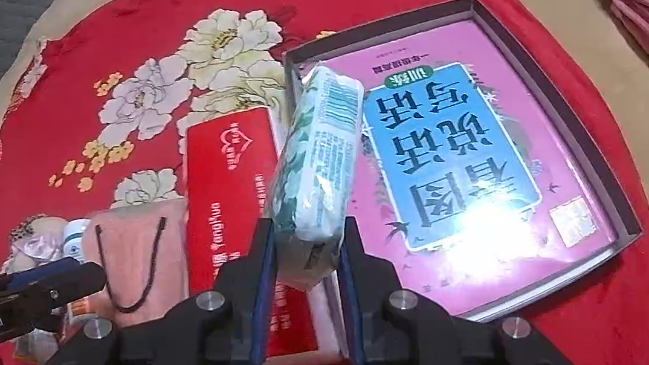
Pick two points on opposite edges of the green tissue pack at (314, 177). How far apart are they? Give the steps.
Physical size ≈ 8.3 cm
Edges: (289, 286), (339, 74)
Size in pixels = √((339 - 289)² + (286 - 74)²) = 218 px
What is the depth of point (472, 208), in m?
0.26
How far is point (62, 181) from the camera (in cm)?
40.8
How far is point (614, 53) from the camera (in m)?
0.30
